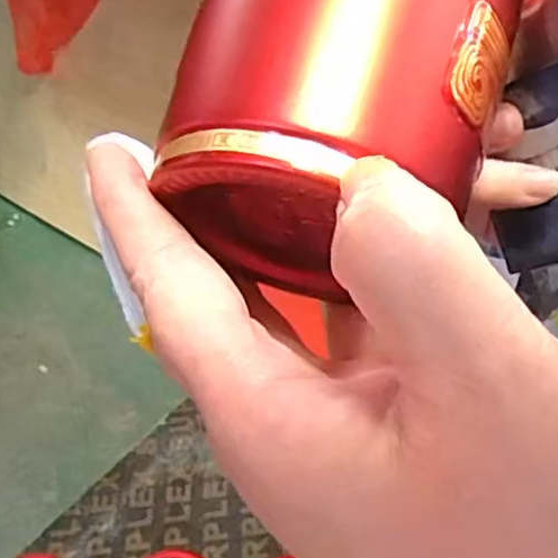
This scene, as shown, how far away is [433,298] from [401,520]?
3.6cm

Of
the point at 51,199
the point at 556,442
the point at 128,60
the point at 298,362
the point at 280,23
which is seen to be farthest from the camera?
the point at 51,199

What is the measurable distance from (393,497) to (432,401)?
1.7 centimetres

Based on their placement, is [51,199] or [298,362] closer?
[298,362]

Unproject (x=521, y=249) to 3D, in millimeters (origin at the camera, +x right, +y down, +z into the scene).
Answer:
(82, -10, 247)

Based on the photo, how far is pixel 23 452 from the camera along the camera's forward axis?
1.111 m

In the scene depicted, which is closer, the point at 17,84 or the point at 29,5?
the point at 29,5

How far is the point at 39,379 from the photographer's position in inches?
47.88

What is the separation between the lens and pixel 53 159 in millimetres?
1418

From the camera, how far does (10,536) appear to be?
1.017 m

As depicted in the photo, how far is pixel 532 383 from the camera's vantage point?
0.382 feet

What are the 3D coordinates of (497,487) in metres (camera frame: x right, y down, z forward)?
(0.035, 0.033, 0.115)

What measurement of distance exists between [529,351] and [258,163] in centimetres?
6.6

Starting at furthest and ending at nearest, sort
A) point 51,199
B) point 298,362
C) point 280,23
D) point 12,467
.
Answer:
point 51,199 > point 12,467 > point 280,23 > point 298,362

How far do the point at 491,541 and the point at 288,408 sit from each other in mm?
41

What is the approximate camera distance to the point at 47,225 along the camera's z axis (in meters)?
1.543

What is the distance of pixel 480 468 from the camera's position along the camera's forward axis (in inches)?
4.53

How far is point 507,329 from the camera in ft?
0.387

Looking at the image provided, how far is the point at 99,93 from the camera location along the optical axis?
1350 mm

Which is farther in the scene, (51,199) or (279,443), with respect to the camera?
(51,199)

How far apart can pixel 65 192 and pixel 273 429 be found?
4.468 feet

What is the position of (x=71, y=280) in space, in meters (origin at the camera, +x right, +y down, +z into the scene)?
(-0.421, 0.004, 1.530)
